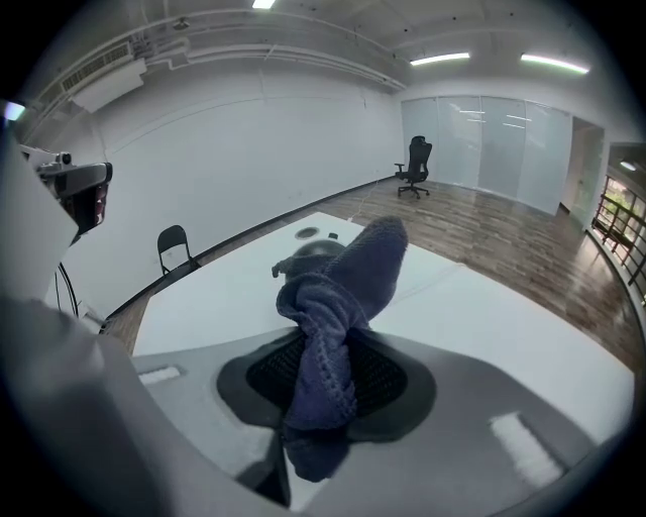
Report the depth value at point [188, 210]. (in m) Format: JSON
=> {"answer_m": 1.8}
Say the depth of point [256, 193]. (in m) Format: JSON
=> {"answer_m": 2.3}
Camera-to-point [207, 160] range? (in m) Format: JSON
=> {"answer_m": 1.7}
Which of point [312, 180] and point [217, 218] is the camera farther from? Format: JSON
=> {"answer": "point [312, 180]"}
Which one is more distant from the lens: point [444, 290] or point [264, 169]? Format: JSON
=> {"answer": "point [264, 169]"}
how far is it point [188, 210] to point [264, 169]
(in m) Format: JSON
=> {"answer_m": 1.4}
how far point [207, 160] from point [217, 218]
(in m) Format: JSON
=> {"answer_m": 0.9}
